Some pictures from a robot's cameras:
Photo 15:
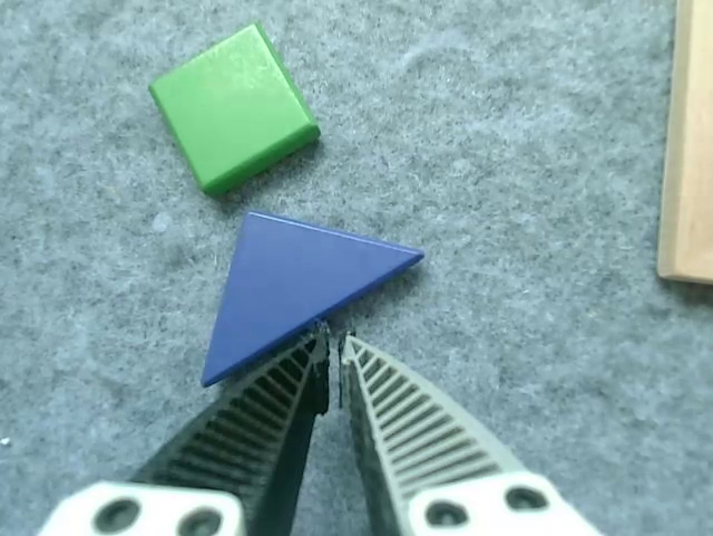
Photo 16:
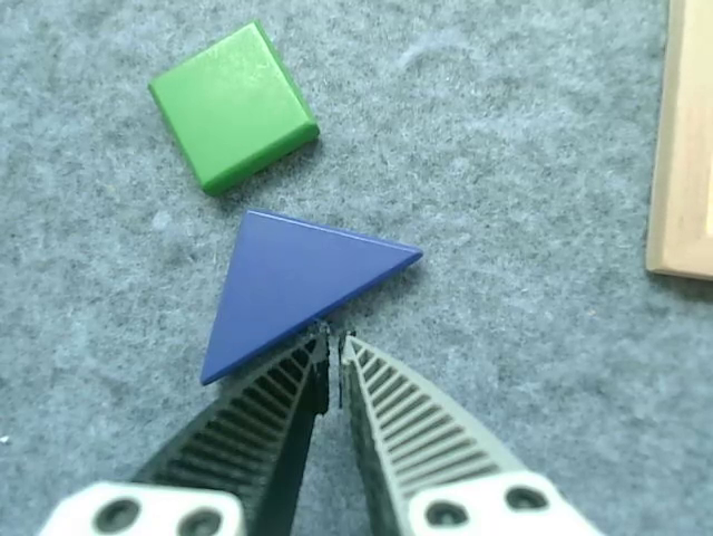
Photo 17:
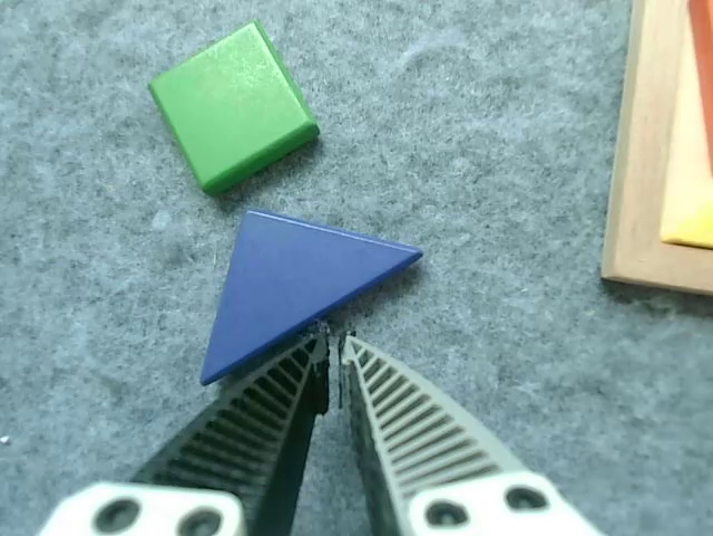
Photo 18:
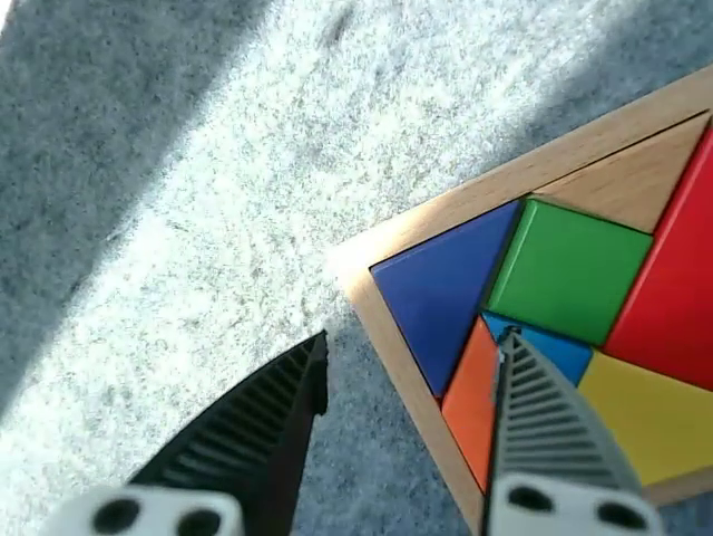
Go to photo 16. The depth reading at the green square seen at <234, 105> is thirteen centimetres.
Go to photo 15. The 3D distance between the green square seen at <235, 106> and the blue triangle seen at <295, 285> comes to five centimetres.
